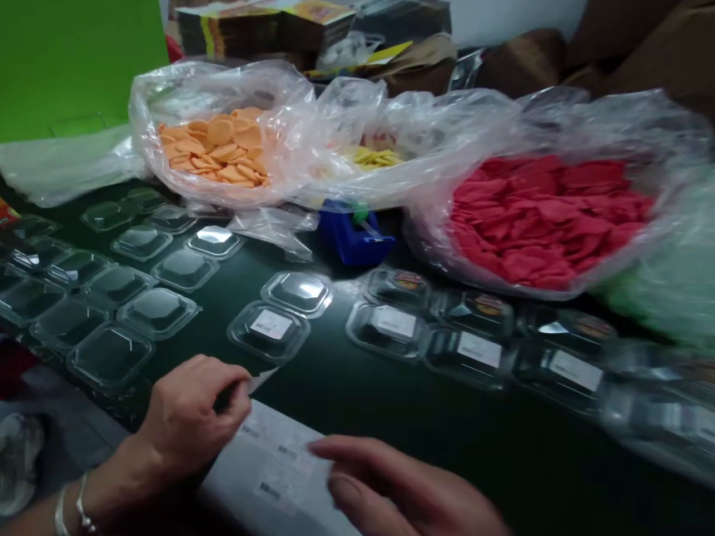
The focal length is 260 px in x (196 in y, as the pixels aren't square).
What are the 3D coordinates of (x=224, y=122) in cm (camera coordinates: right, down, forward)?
(-23.8, -38.9, 48.3)

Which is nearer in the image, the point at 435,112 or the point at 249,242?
the point at 249,242

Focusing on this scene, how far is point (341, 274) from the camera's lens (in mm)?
475

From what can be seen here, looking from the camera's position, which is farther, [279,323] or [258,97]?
[258,97]

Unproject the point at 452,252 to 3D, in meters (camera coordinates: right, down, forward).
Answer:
(0.115, -0.026, 0.479)

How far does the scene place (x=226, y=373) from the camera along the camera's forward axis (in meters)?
0.183

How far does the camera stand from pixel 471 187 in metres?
0.549

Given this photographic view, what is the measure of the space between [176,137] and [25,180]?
0.350m

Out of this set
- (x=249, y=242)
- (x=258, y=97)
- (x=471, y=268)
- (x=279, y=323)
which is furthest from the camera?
(x=258, y=97)

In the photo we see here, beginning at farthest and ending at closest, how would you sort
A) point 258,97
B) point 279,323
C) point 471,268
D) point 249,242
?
point 258,97 > point 471,268 > point 249,242 > point 279,323

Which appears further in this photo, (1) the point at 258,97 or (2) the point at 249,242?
(1) the point at 258,97

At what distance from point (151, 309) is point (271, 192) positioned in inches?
12.58

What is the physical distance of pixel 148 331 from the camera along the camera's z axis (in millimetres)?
241

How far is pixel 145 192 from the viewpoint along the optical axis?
40.0cm

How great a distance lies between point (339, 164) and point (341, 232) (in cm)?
13.3

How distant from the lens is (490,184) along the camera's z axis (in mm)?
551

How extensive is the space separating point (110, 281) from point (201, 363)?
0.237 meters

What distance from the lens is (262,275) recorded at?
42.6cm

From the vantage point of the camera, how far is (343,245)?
1.467ft

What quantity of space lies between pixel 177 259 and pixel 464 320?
39.6 centimetres

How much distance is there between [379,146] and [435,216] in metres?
0.285

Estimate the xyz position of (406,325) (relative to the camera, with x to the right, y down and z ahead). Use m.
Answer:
(0.051, 0.090, 0.376)

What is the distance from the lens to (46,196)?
1.016 ft
